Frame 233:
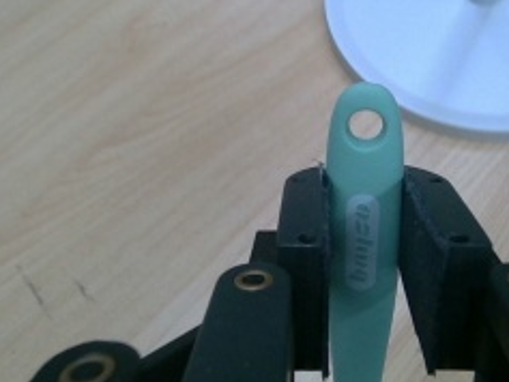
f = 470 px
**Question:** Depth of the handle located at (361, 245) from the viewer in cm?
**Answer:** 9cm

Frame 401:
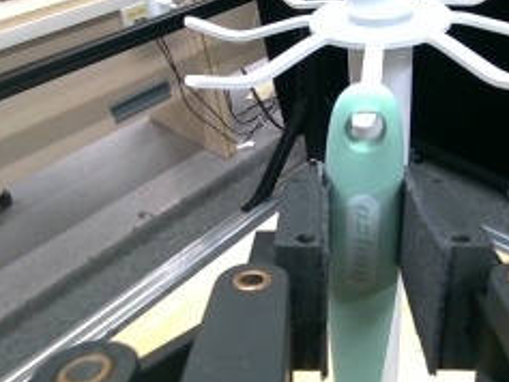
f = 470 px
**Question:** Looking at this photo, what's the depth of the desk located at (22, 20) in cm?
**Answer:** 127cm

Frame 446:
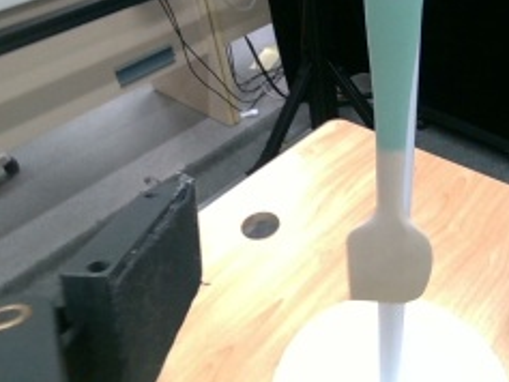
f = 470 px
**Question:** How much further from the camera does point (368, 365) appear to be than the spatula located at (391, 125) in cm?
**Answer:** 21cm

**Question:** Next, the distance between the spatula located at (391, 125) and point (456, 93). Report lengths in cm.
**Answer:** 145cm

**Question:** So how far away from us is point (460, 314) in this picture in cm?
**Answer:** 45cm

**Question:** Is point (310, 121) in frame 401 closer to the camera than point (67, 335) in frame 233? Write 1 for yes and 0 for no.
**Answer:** 0

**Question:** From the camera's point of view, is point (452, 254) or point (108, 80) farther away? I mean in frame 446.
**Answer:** Point (108, 80)

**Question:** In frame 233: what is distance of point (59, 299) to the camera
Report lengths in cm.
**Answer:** 28cm

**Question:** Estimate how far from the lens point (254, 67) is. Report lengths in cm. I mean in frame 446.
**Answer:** 219cm

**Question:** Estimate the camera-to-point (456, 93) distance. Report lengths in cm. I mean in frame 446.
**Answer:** 149cm

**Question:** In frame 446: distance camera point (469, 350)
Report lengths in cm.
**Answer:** 41cm

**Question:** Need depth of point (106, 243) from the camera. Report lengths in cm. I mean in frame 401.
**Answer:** 166cm

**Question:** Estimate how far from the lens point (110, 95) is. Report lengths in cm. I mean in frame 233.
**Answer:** 33cm

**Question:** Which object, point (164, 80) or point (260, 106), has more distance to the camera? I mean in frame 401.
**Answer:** Point (260, 106)

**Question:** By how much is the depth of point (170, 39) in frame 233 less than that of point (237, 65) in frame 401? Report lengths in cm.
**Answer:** 149cm

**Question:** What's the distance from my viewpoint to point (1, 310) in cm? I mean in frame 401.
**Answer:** 150cm

